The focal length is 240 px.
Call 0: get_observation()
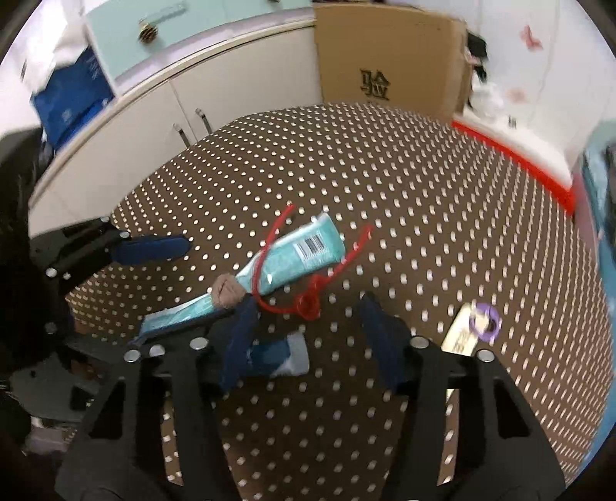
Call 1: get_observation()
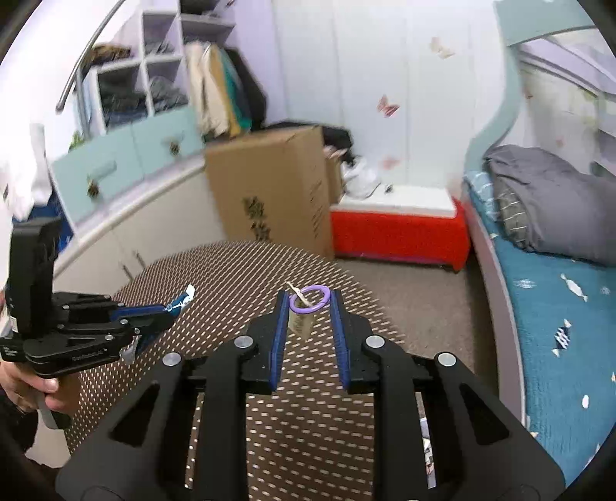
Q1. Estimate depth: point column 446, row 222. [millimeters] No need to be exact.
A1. 1066

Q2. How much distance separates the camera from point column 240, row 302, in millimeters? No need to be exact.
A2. 338

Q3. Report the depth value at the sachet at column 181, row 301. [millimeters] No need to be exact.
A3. 190

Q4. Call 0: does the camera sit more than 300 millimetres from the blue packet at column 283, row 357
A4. nope

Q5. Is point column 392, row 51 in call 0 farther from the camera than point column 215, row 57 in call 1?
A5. nope

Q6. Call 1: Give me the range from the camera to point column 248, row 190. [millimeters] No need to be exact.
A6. 944

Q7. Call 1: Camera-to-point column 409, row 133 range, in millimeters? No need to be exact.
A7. 1211

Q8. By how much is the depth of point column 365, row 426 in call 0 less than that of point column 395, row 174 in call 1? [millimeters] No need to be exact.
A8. 1293

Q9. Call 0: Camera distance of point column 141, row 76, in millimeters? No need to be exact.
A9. 389

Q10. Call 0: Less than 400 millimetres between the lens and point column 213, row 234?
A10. yep

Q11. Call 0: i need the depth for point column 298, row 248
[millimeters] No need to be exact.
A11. 130

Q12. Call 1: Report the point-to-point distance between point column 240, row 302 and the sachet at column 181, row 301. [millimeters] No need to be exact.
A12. 154

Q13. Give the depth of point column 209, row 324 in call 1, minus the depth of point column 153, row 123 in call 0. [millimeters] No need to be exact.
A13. -119

